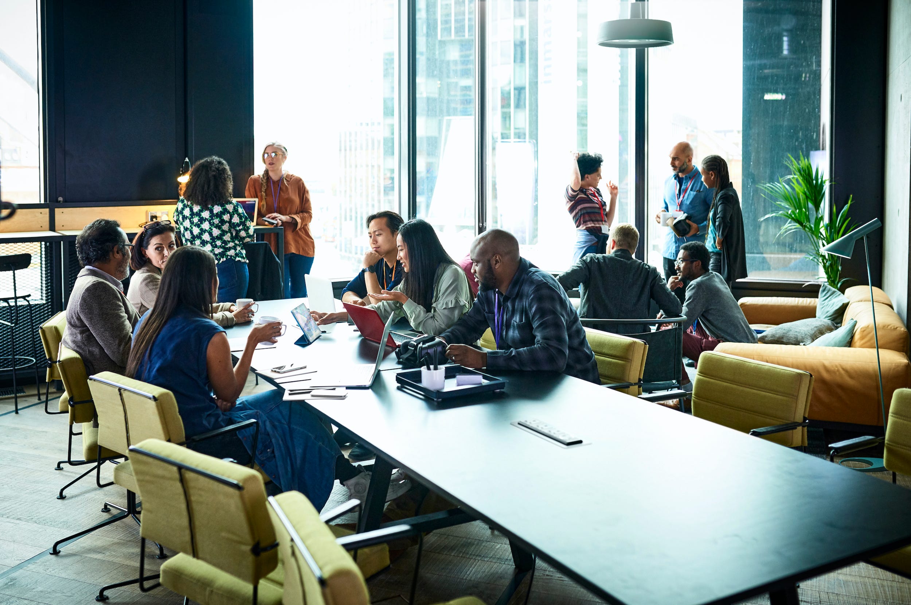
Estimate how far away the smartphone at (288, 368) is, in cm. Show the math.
Opposite edges: (271, 371), (306, 364)
Physical span across the view ≈ 14.7 cm
Apparent span = sqrt((306 - 271)^2 + (371 - 364)^2) = 36 px
Focal length ≈ 780 px
Distance = focal length * physical span / apparent span = 780 * 14.7 / 36 = 318.5 cm
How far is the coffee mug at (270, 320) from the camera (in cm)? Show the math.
Opposite edges: (259, 317), (286, 330)
Physical span across the view ≈ 15.2 cm
Apparent span = sqrt((286 - 259)^2 + (330 - 317)^2) = 30 px
Distance = focal length * physical span / apparent span = 780 * 15.2 / 30 = 395.2 cm
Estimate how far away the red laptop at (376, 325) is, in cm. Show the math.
Opposite edges: (349, 318), (417, 336)
Physical span across the view ≈ 34.5 cm
Apparent span = sqrt((417 - 349)^2 + (336 - 318)^2) = 70 px
Distance = focal length * physical span / apparent span = 780 * 34.5 / 70 = 384.4 cm
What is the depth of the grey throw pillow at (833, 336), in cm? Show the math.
Opposite edges: (811, 345), (856, 320)
Physical span across the view ≈ 31.4 cm
Apparent span = sqrt((856 - 811)^2 + (345 - 320)^2) = 51 px
Distance = focal length * physical span / apparent span = 780 * 31.4 / 51 = 480.2 cm
